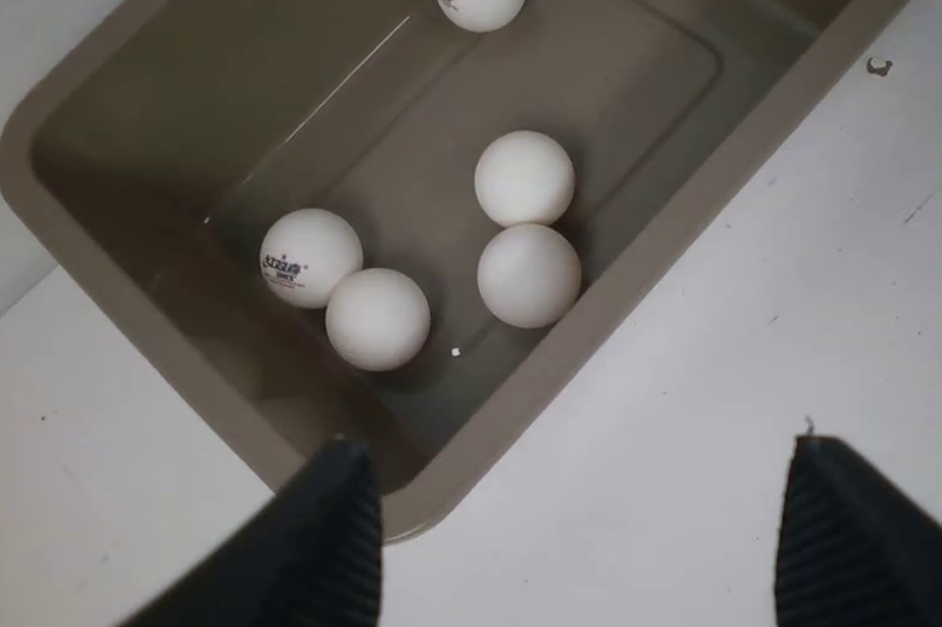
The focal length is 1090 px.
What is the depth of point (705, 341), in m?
0.429
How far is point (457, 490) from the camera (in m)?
0.301
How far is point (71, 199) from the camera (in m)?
0.386
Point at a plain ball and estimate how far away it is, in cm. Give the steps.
Pixel: (525, 172)
Edge pixels: (475, 178), (574, 178)
Apparent span = 574 - 475 = 99 px
True span ≈ 3.9 cm
Distance from the camera = focal length · true span / apparent span = 1090 · 3.9 / 99 = 42.9 cm
